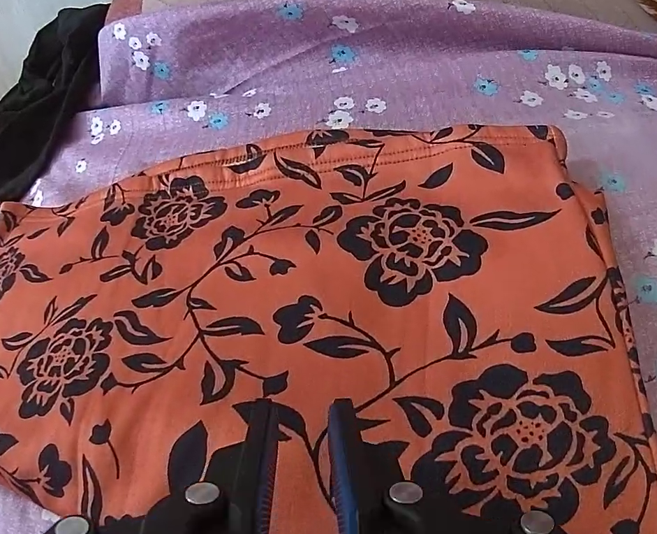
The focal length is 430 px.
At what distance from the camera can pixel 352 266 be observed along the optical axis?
22.1 centimetres

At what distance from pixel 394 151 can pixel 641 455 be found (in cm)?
22.7

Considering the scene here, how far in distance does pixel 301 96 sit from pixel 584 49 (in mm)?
296

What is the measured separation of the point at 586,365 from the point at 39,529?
0.928 feet

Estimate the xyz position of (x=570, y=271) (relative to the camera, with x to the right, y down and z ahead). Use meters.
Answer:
(0.113, 0.000, 0.177)

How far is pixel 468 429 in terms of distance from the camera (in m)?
0.146

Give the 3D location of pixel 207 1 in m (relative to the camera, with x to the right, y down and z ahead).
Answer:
(-0.126, -0.294, 0.393)

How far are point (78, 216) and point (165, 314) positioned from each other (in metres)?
0.166

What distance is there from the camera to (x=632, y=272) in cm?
20.5

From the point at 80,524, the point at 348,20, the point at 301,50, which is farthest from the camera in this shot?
the point at 301,50

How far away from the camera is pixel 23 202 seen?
41.9 centimetres

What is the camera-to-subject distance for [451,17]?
348 millimetres

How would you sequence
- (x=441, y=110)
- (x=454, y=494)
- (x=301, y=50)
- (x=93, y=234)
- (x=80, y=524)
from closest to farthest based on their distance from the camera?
(x=80, y=524) < (x=454, y=494) < (x=93, y=234) < (x=441, y=110) < (x=301, y=50)

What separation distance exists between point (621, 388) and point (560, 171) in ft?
0.429

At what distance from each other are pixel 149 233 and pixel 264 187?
8.9 centimetres

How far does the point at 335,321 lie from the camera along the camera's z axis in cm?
20.1

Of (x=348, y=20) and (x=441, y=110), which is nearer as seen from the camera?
(x=441, y=110)

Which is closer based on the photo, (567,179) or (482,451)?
(482,451)

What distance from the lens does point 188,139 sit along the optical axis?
393 millimetres

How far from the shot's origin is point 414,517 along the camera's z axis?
0.067 meters

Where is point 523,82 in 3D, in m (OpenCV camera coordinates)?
(0.185, -0.175, 0.349)

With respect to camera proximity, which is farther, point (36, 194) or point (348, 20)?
point (36, 194)

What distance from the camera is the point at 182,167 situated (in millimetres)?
322
